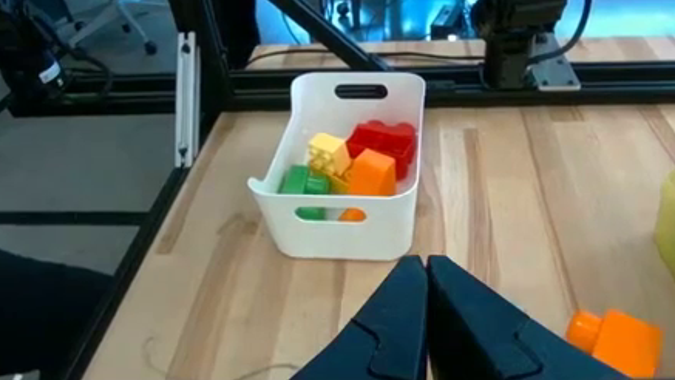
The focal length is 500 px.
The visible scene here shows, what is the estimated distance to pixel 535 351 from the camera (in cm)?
6.3

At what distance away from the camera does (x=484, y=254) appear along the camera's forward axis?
16.87 inches

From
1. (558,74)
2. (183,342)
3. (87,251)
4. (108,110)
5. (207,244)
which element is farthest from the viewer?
(87,251)

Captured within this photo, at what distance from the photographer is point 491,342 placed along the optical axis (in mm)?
67

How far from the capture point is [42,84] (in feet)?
2.20

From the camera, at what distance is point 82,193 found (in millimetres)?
1954

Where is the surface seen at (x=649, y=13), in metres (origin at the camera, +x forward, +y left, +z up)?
(2.636, -1.733, 0.984)

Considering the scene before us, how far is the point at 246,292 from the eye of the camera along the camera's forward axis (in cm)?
42.7

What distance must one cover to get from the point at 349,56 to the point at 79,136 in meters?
2.01

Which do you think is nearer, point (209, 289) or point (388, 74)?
point (209, 289)

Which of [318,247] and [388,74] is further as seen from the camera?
[388,74]

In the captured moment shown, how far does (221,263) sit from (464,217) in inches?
8.88

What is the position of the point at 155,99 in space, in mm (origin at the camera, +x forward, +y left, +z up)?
(669, 231, 116)

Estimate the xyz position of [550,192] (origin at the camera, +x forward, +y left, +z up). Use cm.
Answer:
(47.6, -21.0, -0.2)

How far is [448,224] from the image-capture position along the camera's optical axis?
46.0 cm

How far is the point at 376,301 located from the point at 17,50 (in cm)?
69.4

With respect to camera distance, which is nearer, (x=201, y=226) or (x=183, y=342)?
(x=183, y=342)

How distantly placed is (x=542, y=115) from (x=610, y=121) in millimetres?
76

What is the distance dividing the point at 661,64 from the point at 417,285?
672 millimetres

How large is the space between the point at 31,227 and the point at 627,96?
1900 mm

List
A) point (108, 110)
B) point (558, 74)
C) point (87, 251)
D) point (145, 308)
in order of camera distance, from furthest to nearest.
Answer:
1. point (87, 251)
2. point (108, 110)
3. point (558, 74)
4. point (145, 308)

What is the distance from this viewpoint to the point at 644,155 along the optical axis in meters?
0.50

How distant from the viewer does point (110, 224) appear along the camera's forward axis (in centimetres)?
179.3
